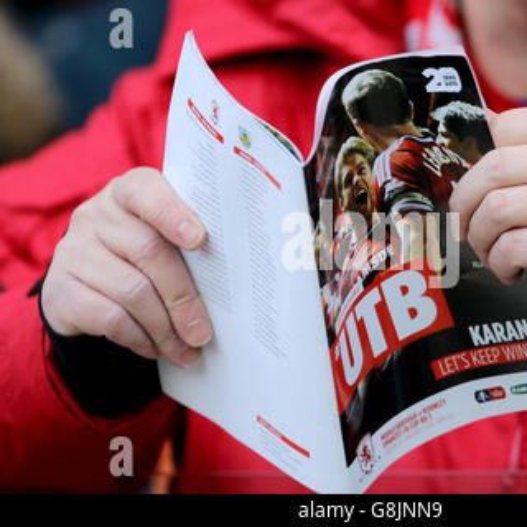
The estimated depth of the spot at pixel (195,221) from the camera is 73.5cm.
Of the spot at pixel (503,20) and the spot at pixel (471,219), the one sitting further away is the spot at pixel (503,20).
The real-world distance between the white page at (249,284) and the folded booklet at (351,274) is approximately 6.0cm.
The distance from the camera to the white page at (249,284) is 73.5cm.
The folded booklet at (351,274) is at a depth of 71.8cm.
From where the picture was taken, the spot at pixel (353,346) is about 71.9cm away.
